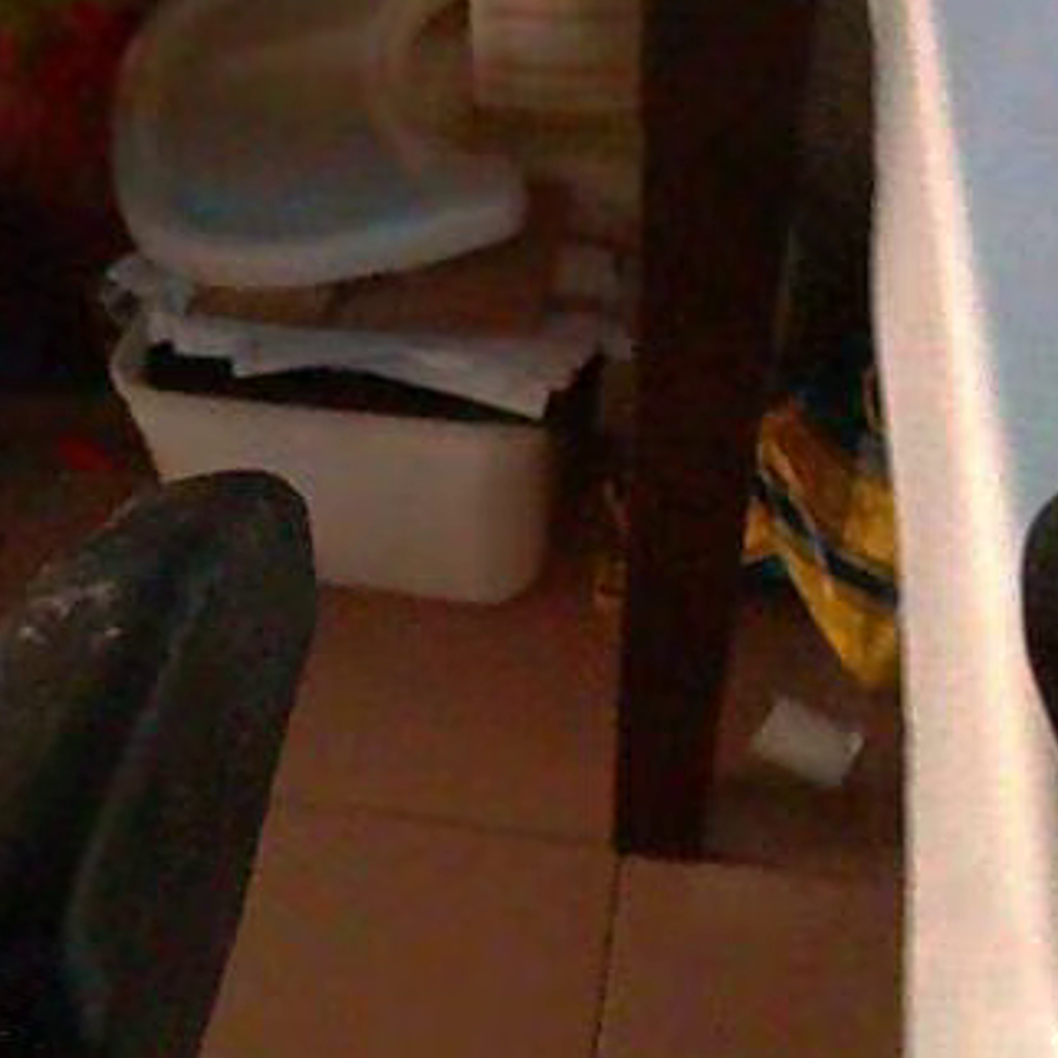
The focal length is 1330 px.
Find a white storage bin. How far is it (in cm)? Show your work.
Location: (422, 504)
Edge pixels: (139, 428), (546, 532)
Apparent size = sqrt((546 - 139)^2 + (532 - 428)^2) = 420 px
Actual size: about 28.5 cm
Depth = focal length * actual size / apparent size = 1330 * 28.5 / 420 = 90.2 cm
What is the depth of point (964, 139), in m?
0.201
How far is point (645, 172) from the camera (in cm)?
50.2
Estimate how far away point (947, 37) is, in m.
0.227
